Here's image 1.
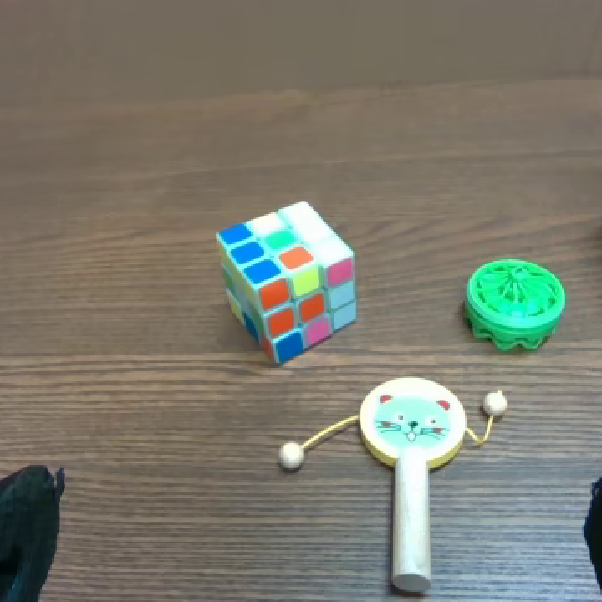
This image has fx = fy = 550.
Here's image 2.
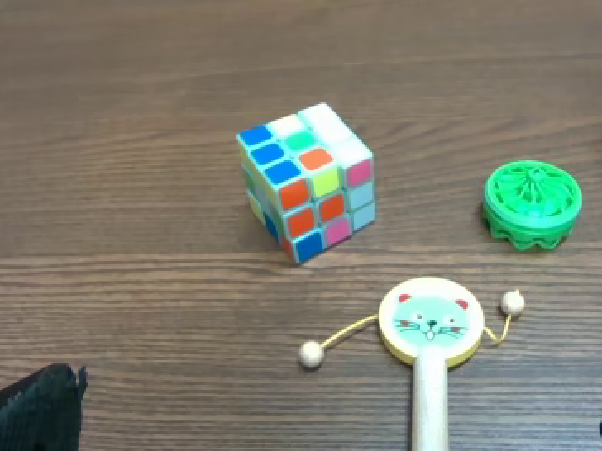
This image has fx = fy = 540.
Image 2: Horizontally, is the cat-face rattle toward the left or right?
right

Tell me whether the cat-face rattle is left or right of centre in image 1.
right

